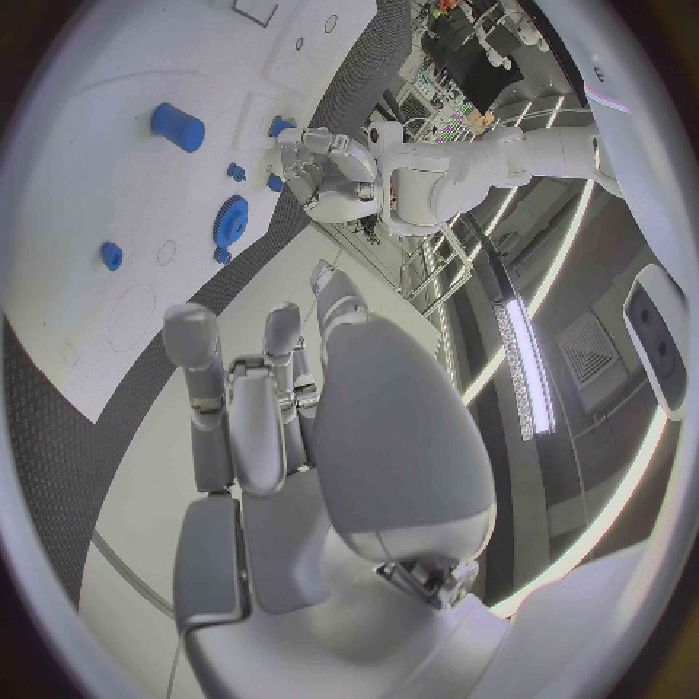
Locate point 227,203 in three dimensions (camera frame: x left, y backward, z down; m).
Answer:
(0.146, -0.199, -0.150)

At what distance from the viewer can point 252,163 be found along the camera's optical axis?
0.20 meters

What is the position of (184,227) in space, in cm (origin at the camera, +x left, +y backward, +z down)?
(16.7, -15.2, -10.3)

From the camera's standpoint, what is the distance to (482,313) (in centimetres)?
230.0

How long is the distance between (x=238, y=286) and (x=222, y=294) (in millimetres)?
69

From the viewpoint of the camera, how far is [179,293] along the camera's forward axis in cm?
20.5

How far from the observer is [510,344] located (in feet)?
1.71

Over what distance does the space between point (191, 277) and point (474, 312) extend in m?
3.04

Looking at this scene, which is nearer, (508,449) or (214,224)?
(214,224)

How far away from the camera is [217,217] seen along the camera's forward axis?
19.8 cm

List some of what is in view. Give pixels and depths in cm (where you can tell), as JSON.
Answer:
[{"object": "cylinder", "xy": [178, 127]}, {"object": "gear", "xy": [227, 220], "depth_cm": 21.0}]

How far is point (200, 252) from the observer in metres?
0.20

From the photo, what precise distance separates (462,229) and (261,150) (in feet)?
14.08

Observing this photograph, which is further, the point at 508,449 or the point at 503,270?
the point at 508,449

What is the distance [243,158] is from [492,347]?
2.81 meters

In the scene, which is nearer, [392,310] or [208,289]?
[208,289]

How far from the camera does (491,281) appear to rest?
2.25 m

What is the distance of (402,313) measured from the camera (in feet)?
4.13
